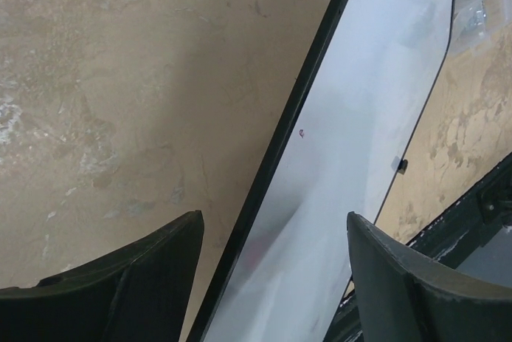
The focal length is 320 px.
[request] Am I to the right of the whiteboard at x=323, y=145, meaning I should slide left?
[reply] No.
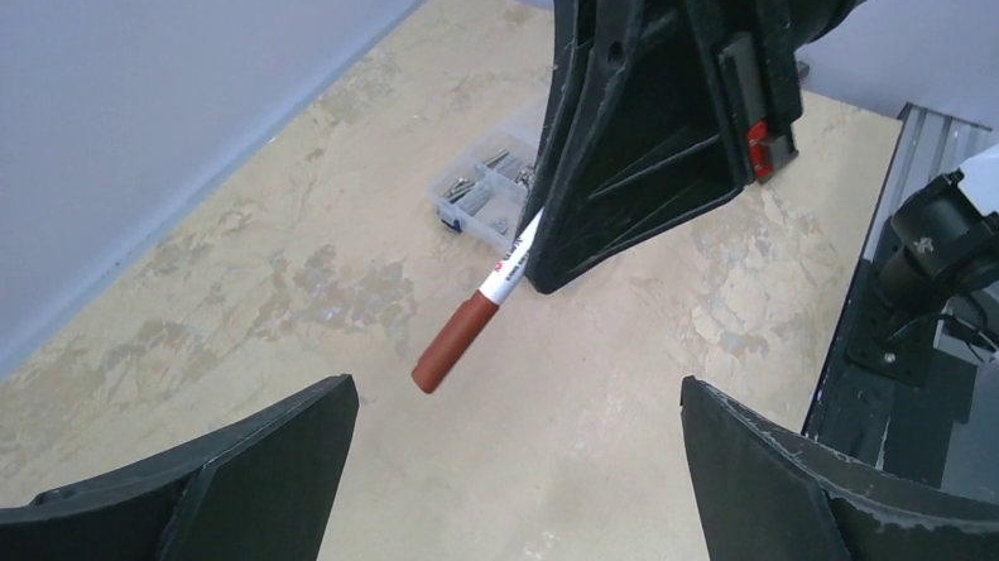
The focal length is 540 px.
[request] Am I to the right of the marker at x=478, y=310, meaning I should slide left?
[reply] Yes.
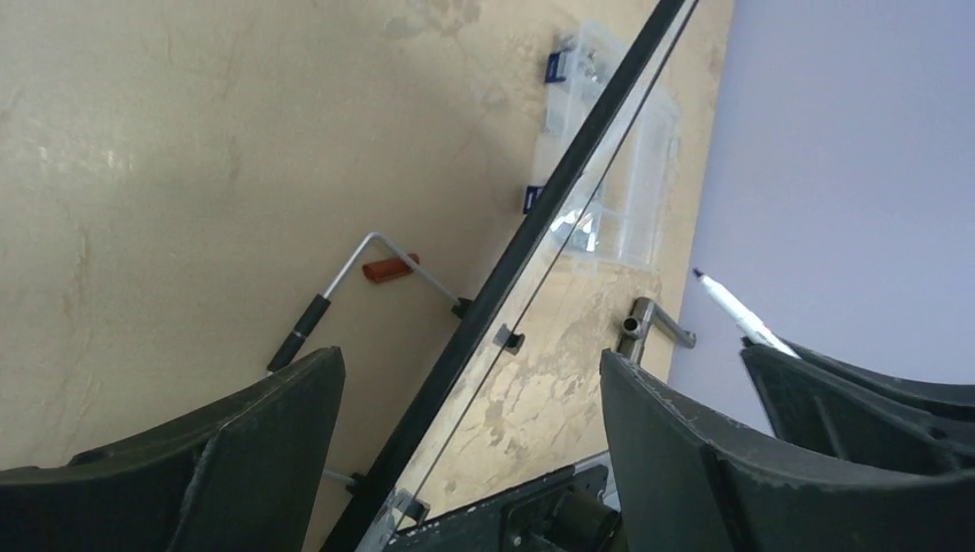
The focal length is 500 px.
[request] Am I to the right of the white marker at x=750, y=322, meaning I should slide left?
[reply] No.
